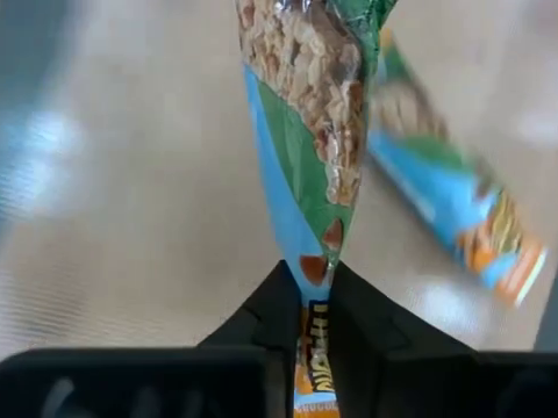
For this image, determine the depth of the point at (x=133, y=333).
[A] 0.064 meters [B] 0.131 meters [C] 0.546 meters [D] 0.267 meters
B
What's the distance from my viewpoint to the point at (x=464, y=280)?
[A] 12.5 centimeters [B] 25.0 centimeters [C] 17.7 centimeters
C
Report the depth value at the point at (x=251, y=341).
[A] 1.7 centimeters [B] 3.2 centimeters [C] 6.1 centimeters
C
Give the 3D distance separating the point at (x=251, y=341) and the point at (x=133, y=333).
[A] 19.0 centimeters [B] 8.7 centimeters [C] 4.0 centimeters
B
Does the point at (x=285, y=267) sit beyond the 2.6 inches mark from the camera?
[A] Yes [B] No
A
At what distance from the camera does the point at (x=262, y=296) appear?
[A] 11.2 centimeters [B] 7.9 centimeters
B
